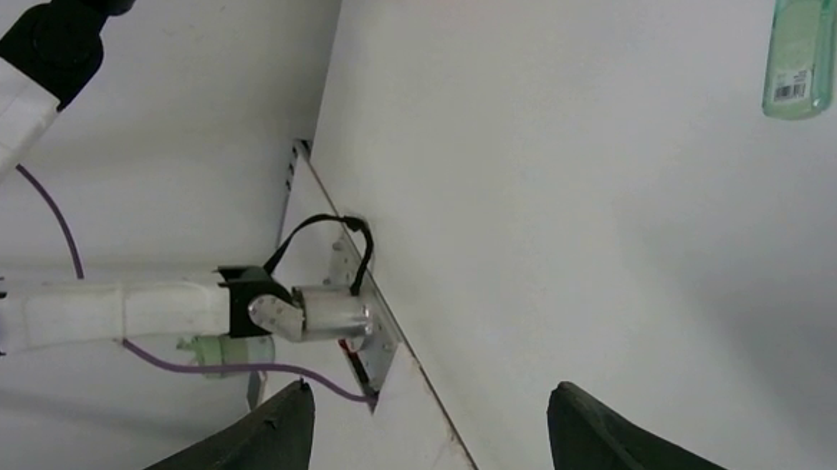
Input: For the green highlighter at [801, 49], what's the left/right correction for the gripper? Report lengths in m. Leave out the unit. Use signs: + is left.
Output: -0.167
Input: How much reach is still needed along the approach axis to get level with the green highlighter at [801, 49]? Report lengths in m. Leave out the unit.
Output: 0.171
